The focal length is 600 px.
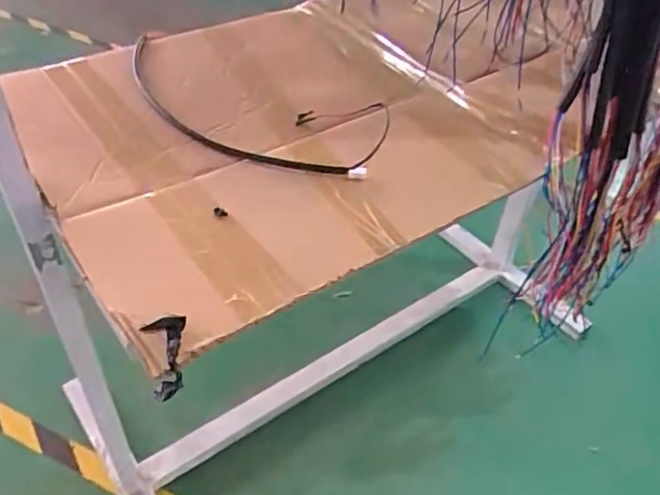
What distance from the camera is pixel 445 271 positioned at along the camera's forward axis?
4.244ft

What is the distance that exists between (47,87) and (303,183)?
0.332 m

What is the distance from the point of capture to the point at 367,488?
39.28 inches

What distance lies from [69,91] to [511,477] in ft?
3.047

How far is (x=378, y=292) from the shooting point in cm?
129.1

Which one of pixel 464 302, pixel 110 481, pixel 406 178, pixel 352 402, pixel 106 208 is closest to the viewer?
pixel 106 208

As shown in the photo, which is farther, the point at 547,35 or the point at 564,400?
the point at 564,400

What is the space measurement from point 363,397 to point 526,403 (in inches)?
11.87

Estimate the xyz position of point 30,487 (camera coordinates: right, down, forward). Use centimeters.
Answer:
(-49.4, 39.6, 98.1)

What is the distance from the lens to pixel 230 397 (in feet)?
4.056

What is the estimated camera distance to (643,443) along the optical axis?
1019mm

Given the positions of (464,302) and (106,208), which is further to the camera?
(464,302)

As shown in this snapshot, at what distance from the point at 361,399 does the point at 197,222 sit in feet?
2.181

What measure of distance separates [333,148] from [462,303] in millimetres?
696

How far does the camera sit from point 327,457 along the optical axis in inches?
40.59

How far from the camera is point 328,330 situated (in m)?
1.290

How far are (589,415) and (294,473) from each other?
0.531 meters

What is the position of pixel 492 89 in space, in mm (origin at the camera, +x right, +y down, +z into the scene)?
(221, -215, 811)

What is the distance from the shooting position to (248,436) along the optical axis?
104.7 centimetres

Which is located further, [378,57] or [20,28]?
[20,28]

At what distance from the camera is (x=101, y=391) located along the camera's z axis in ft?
2.572

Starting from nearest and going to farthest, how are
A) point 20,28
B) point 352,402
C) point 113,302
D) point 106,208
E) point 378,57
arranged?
point 113,302 < point 106,208 < point 378,57 < point 352,402 < point 20,28

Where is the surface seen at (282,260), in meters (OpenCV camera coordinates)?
(-0.042, 0.012, 0.530)
